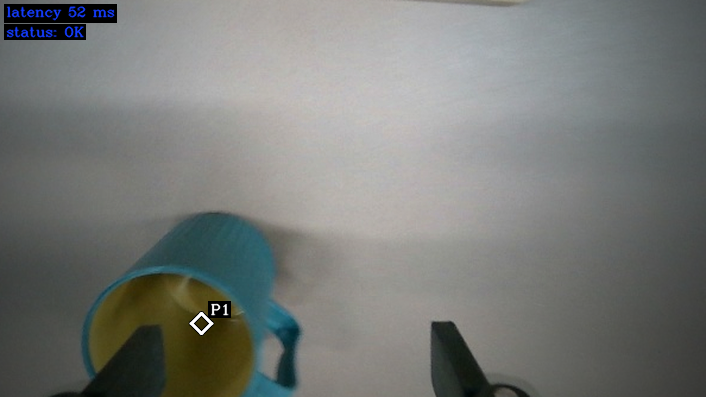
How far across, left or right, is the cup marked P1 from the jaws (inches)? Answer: 2.7 inches to the left
